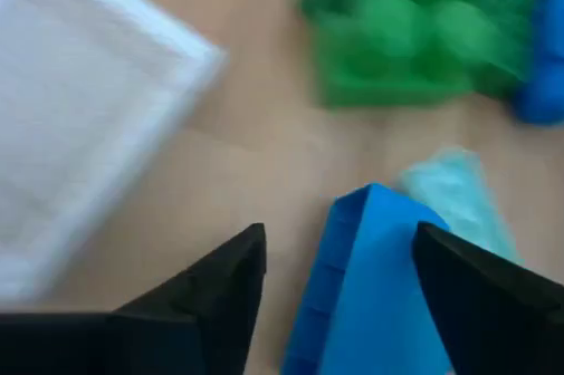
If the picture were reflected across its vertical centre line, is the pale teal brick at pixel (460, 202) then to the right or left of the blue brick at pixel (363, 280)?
left
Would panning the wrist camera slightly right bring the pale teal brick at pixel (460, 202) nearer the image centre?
yes
